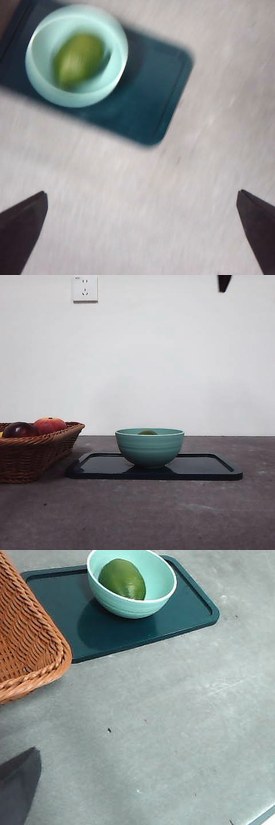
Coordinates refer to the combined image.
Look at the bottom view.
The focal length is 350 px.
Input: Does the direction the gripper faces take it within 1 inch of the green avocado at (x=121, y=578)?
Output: No
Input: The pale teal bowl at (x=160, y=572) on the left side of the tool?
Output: Yes
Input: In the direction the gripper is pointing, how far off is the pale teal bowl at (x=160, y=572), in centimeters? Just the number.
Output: 41
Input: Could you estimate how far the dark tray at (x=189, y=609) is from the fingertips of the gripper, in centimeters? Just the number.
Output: 44
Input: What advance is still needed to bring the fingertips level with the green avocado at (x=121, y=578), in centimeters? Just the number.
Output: 37
